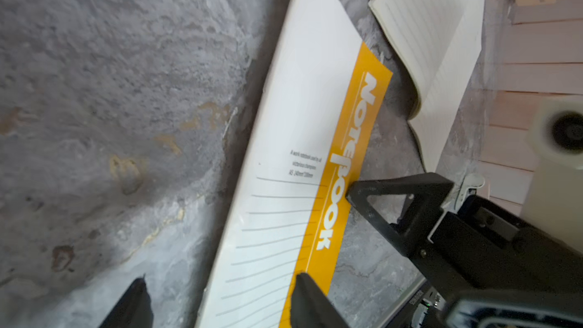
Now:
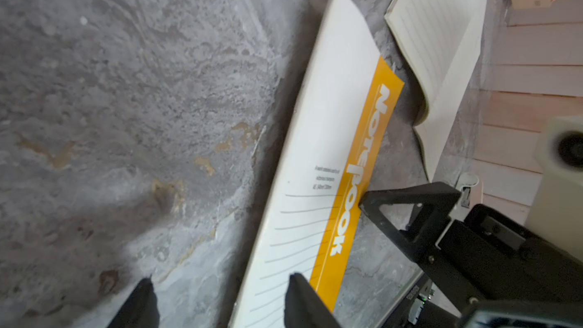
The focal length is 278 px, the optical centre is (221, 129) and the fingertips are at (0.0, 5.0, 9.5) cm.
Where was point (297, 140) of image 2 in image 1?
[267, 122]
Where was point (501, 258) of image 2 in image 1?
[495, 250]
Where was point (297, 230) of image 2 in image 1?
[273, 217]
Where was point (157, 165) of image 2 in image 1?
[114, 139]
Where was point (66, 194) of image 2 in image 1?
[12, 162]
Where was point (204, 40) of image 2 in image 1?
[164, 14]
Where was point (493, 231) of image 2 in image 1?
[487, 222]
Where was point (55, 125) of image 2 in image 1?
out of view
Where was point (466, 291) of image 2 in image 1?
[457, 285]
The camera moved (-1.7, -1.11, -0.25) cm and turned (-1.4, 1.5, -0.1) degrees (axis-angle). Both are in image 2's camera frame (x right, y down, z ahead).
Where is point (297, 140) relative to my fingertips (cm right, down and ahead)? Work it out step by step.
Same point in image 1: (267, 122)
Lens distortion: small
Without the rotation = (267, 122) rotated by (1.4, -1.5, 0.1) degrees = (260, 115)
Parallax in x = 260 - 297 = -37 px
Pixels from centre = 260 - 221 = 39 px
Depth = (focal length * move right - pixels from centre * move ahead) / parallax = (278 * (-1.7) - 39 * (-0.25)) / (-37) = (-472.6 - (-9.75)) / (-37) = -462.85 / (-37) = 12.5 cm
Right of the camera = (x - centre x) * depth / focal length = (297 - 221) * 12.5 / 278 = 3.4 cm
Down from the camera = (y - centre y) * depth / focal length = (140 - 129) * 12.5 / 278 = 0.5 cm
From the fingertips = (right, down, depth) - fingertips = (3.4, 0.5, 12.5) - (0.0, 5.0, 9.5) = (3.4, -4.5, 3.0) cm
If I closed now, would that point be between the fingertips? no
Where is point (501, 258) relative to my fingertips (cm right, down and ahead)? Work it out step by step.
Same point in image 1: (495, 250)
Lens distortion: small
Without the rotation = (495, 250) rotated by (1.4, -1.5, 0.1) degrees = (478, 240)
Parallax in x = 478 - 501 = -23 px
Pixels from centre = 478 - 221 = 257 px
Depth = (focal length * move right - pixels from centre * move ahead) / parallax = (278 * (-1.7) - 257 * (-0.25)) / (-23) = (-472.6 - (-64.25)) / (-23) = -408.35 / (-23) = 17.8 cm
Right of the camera ≈ 18.1 cm
Down from the camera ≈ 7.8 cm
From the fingertips = (right, down, depth) - fingertips = (18.1, 7.8, 17.8) - (0.0, 5.0, 9.5) = (18.1, 2.8, 8.3) cm
If I closed now, would that point be between the fingertips? no
